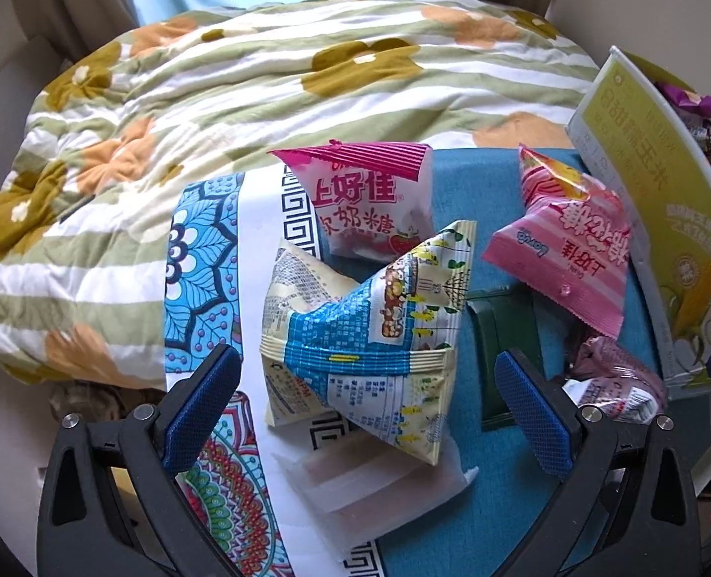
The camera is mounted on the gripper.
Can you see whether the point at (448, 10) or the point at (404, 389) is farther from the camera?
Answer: the point at (448, 10)
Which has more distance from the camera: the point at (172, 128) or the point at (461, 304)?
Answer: the point at (172, 128)
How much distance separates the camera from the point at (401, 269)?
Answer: 12.4 cm
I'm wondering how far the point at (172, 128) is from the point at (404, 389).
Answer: 67.6 cm
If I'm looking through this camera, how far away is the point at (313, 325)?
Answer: 11.7 cm
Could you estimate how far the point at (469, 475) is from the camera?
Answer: 15.0 cm
